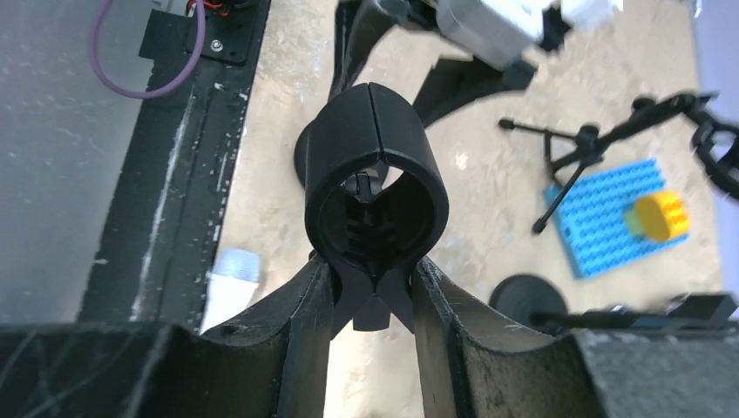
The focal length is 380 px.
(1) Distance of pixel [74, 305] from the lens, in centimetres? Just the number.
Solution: 36.4
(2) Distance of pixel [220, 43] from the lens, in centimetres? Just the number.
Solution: 45.5
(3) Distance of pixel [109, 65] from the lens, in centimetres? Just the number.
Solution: 42.3
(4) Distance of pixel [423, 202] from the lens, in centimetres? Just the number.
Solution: 12.6
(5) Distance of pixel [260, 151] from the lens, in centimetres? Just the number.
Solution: 44.7
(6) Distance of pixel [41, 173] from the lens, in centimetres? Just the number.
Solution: 38.3
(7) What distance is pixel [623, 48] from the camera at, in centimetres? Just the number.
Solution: 62.0
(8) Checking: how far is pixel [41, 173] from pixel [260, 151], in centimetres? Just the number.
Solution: 21.8
